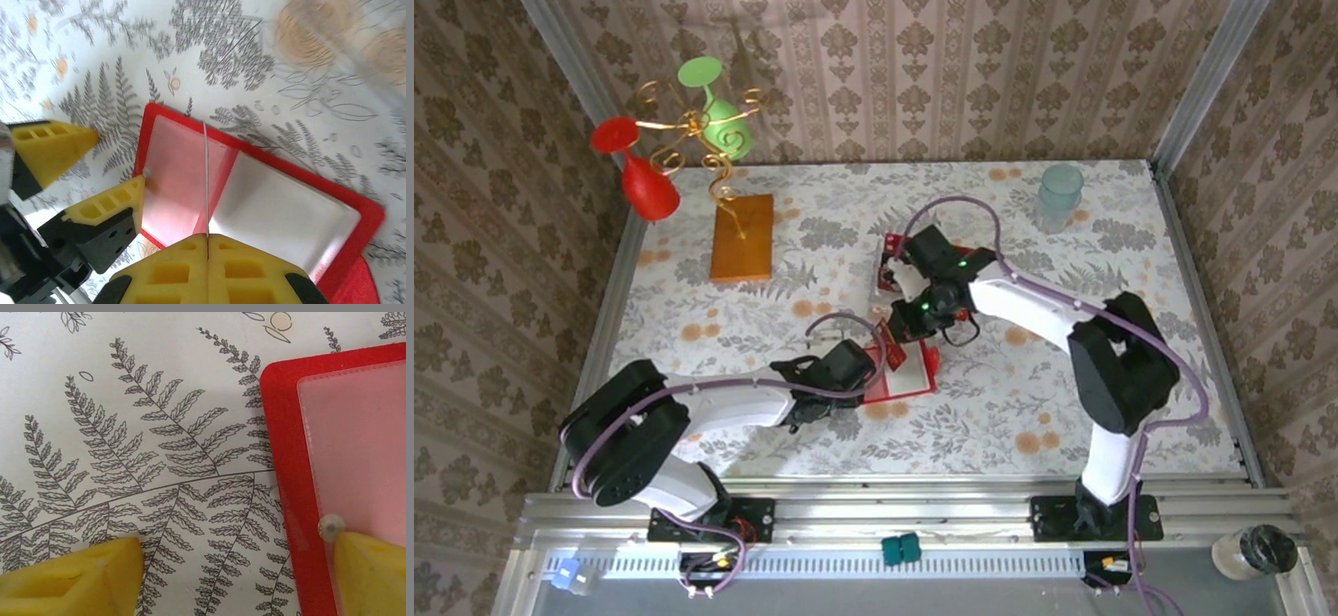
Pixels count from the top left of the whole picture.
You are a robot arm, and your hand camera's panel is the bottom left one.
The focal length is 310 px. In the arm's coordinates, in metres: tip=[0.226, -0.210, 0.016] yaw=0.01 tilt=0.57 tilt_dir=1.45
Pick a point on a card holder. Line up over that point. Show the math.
Card holder: at (280, 446)
Going straight down, the gripper lands at: (236, 547)
Offset right in the picture ≈ 0.013 m
Offset up in the picture ≈ 0.032 m
Picture right, in the arm's axes = (cos(yaw), sin(yaw)) = (cos(0.01), sin(0.01)) = (1.000, 0.010)
Picture up, in the arm's axes = (-sin(yaw), cos(yaw)) = (-0.010, 1.000)
Move = offset right · picture right + offset up · picture up = 0.013 · (1.000, 0.010) + 0.032 · (-0.010, 1.000) = (0.013, 0.032) m
Target = tip + move = (0.226, -0.210) + (0.013, 0.032) = (0.239, -0.178) m
Distance to move = √(0.013² + 0.032²) = 0.035 m
Lined up before the move (within 0.02 m)? 0.035 ≥ 0.02, so no
